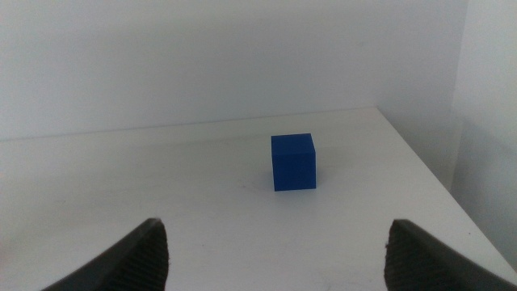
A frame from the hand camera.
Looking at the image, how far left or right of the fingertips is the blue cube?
0.033 m to the right or so.
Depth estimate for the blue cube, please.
That's 0.433 m.
